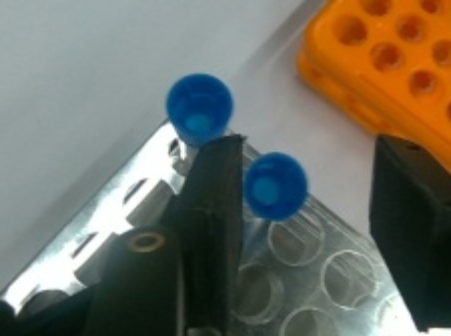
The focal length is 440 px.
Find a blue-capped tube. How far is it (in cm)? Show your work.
Pixel: (275, 189)
Edge pixels: (276, 153), (276, 221)
Size in the image = 221 - 153 = 68 px
Real size ≈ 1.4 cm
Depth = focal length * real size / size in the image = 440 * 1.4 / 68 = 9.1 cm
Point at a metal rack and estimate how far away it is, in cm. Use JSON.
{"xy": [315, 293], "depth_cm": 14.8}
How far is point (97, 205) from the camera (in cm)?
14.8
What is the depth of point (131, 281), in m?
0.063
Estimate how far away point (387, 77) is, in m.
0.204
